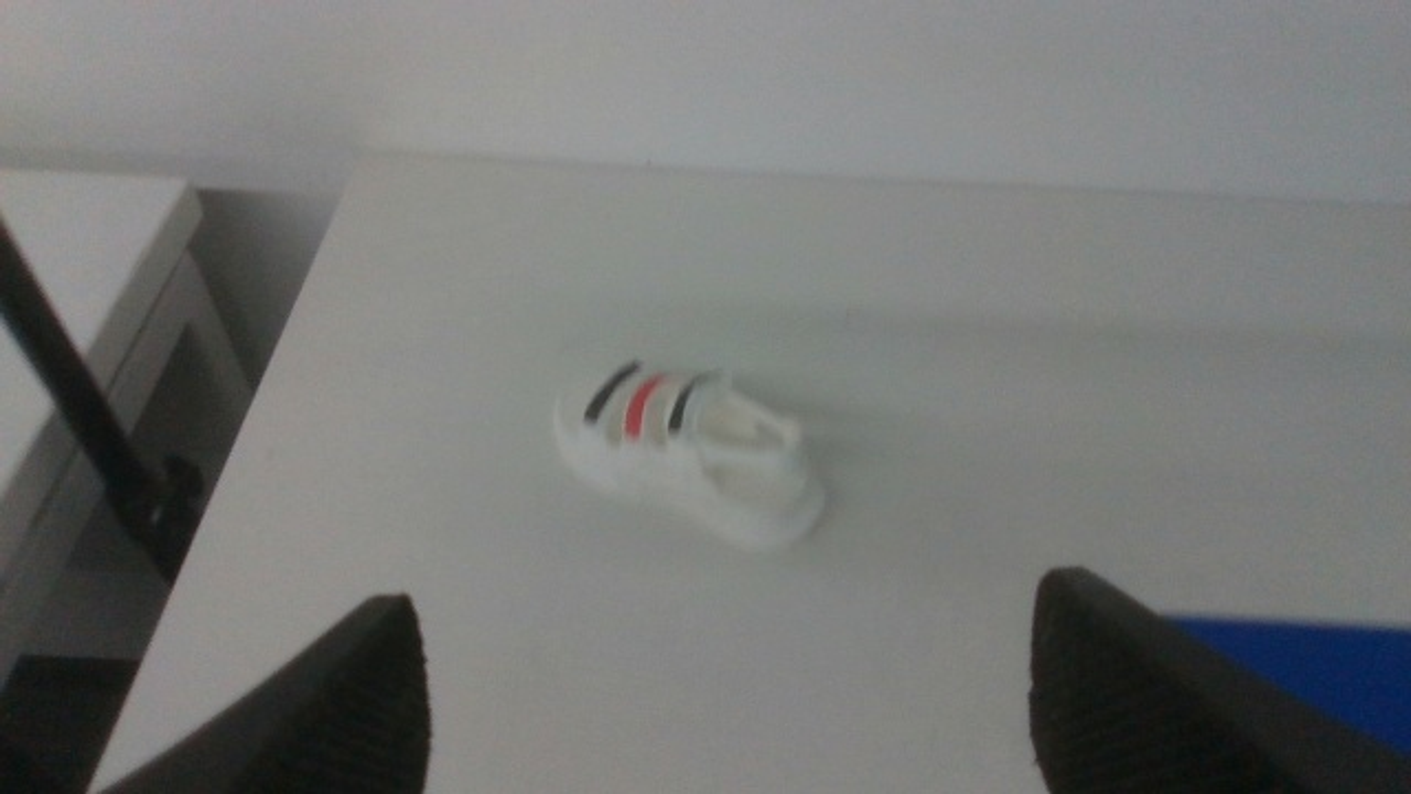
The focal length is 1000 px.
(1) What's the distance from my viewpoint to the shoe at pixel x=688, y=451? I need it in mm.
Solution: About 406 millimeters from the camera.
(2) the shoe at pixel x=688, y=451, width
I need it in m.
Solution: Just about 0.064 meters.
